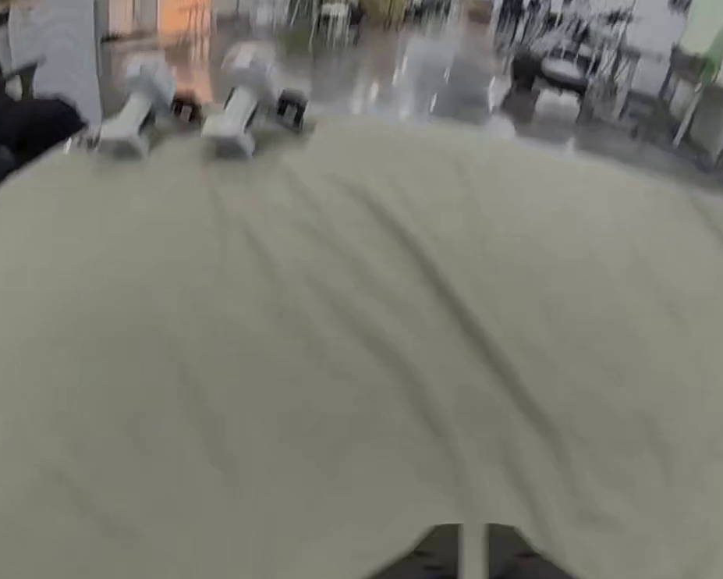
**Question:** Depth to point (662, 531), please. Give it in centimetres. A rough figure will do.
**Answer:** 22 centimetres

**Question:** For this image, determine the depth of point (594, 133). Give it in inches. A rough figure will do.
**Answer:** 116 inches

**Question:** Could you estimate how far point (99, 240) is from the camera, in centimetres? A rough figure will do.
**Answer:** 49 centimetres

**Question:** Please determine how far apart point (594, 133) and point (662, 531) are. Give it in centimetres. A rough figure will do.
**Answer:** 341 centimetres

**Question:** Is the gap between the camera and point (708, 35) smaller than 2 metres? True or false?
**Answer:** false

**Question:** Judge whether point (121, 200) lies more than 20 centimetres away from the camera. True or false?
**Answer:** true

